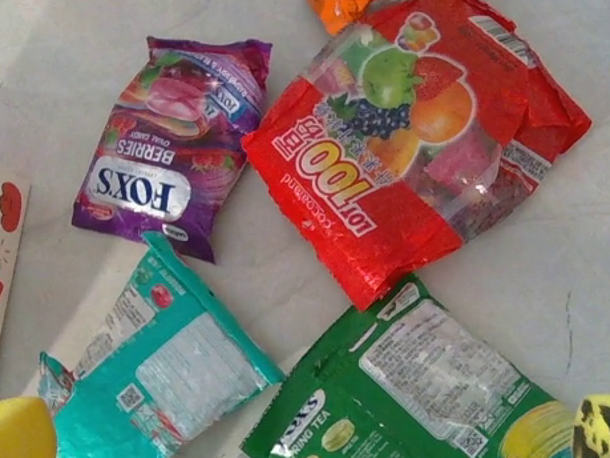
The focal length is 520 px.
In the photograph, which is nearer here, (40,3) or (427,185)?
(427,185)

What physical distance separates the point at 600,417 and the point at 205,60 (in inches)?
13.89

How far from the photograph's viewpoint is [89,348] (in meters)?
0.32

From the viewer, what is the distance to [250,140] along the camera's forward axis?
323 mm

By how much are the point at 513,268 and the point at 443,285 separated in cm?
4.1

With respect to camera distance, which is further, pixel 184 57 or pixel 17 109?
pixel 17 109

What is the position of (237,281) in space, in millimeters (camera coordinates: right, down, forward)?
(-46, 35, 353)

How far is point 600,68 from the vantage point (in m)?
0.33

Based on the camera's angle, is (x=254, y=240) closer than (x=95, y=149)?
Yes

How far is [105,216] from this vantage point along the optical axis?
0.39 meters

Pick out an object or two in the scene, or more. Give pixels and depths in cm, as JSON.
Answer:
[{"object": "green packet", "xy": [417, 438], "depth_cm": 25.3}]

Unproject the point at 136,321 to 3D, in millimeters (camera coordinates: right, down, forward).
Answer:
(-103, 57, 320)

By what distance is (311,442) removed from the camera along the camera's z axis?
265 millimetres

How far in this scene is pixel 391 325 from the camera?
287 millimetres

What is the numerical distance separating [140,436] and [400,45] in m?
0.26

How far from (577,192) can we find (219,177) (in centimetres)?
22.5

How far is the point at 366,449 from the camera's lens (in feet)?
0.84

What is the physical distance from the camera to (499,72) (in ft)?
0.91
